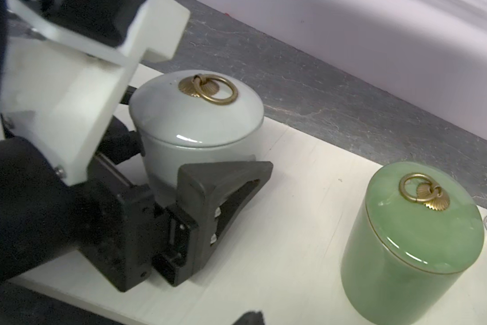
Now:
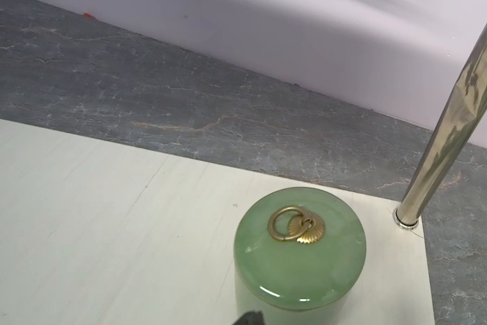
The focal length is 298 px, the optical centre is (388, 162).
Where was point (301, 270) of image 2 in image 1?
[429, 233]
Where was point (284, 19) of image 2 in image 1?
[387, 29]
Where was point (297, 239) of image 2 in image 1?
[426, 203]
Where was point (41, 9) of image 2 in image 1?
[196, 6]
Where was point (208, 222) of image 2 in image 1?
[317, 189]
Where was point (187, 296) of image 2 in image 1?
[298, 248]
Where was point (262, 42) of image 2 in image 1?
[363, 49]
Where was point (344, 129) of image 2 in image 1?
[429, 138]
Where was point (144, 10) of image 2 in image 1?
[271, 13]
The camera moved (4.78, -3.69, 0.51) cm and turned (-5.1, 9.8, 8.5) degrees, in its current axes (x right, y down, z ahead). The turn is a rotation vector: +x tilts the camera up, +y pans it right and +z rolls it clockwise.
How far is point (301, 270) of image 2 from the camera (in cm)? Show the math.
Match in image 1: (429, 233)
Lens distortion: small, but non-square pixels can throw off triangulation
Depth by eye ~ 17.0 cm
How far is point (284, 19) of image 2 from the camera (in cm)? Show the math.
Match in image 1: (387, 29)
Lens distortion: small, but non-square pixels can throw off triangulation
Depth by eye ~ 50.2 cm
